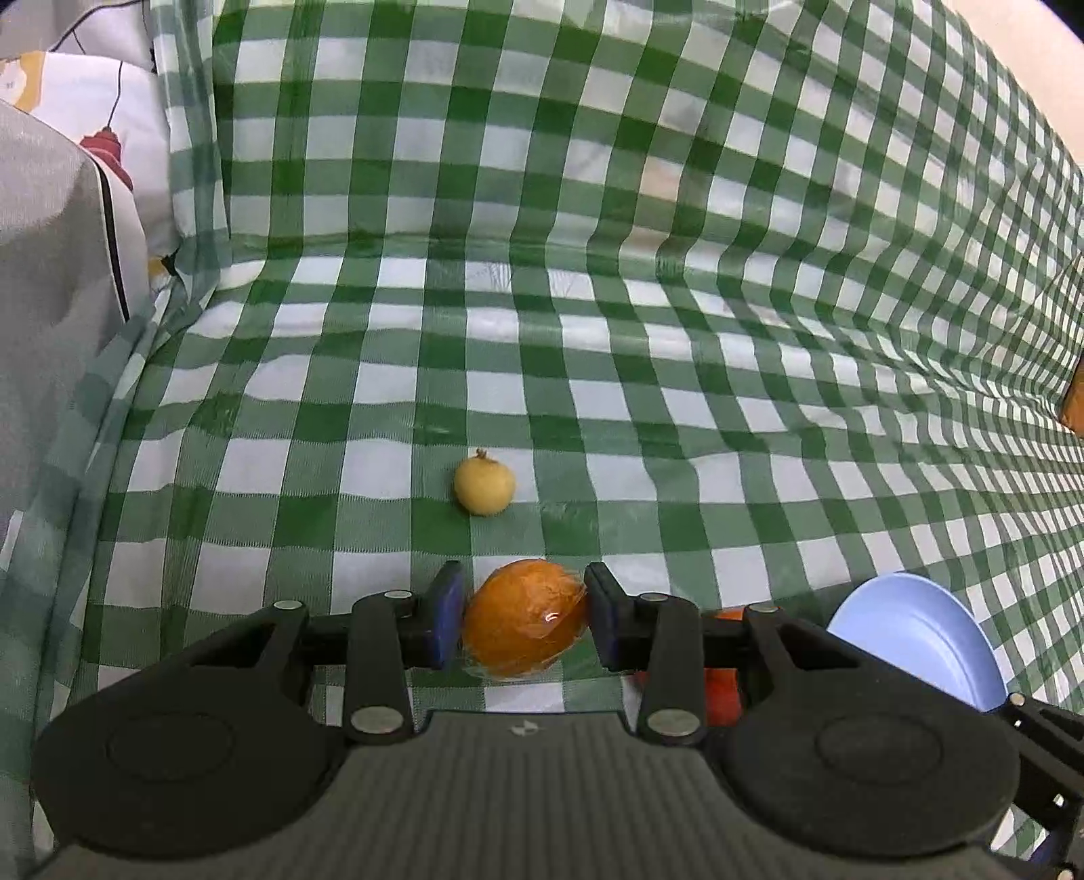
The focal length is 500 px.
### Range to the plastic-wrapped orange fruit at column 528, row 609? Tell me briefly.
The camera is separated from the plastic-wrapped orange fruit at column 528, row 609 by 131 millimetres.

### Range to the small yellow fruit at column 483, row 484? Tell me briefly.
The camera is separated from the small yellow fruit at column 483, row 484 by 220 millimetres.

### Range to the plate at column 901, row 619? Tell me briefly.
The camera is separated from the plate at column 901, row 619 by 232 millimetres.

### need width of the small yellow fruit at column 483, row 484
Tell me briefly.
The estimated width of the small yellow fruit at column 483, row 484 is 28 millimetres.

